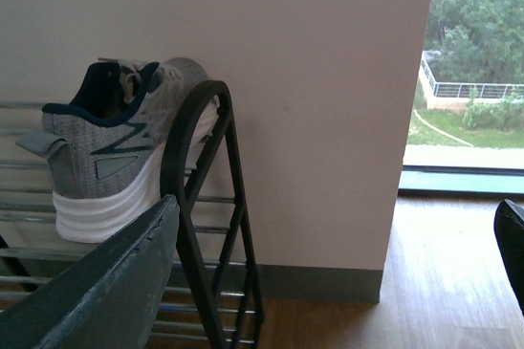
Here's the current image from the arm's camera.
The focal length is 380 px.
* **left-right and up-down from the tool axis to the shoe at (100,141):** 17 centimeters left, 9 centimeters down
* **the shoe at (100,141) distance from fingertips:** 26 centimeters
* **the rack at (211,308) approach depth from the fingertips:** 19 centimeters
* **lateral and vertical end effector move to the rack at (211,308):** 11 centimeters left, 32 centimeters down
